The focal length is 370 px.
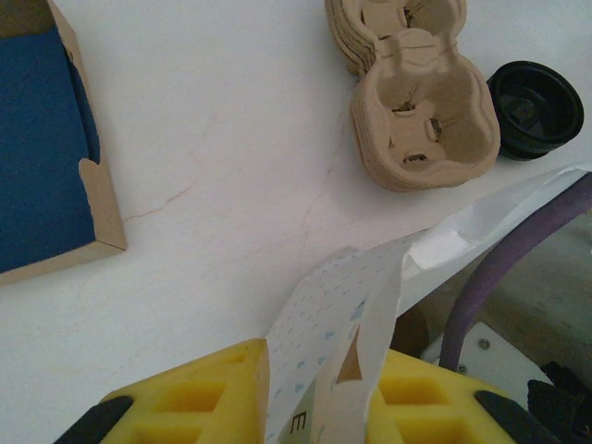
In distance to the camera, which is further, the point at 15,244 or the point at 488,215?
the point at 15,244

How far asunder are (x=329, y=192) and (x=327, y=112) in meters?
0.078

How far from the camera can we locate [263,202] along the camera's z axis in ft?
1.052

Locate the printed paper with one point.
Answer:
(324, 324)

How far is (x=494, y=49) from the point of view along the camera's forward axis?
0.381 metres

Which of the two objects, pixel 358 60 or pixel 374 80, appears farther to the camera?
pixel 358 60

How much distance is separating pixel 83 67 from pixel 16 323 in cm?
21.9

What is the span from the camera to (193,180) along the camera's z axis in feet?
1.035

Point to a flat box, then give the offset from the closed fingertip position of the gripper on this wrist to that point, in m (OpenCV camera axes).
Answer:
(46, 157), offset (-0.206, -0.087, 0.201)

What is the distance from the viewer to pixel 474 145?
0.289 metres

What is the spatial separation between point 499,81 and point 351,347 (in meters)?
0.338

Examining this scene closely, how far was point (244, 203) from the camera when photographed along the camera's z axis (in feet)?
1.044

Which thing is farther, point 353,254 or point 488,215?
point 353,254

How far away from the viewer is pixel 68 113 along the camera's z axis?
30.2cm

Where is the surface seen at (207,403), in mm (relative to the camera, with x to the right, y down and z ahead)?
(-18, 36, 72)

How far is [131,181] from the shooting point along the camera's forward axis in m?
0.308

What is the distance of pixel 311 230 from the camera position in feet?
1.057

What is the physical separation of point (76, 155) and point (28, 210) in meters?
0.056

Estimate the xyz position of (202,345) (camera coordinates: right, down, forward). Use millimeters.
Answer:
(-77, 100, 294)
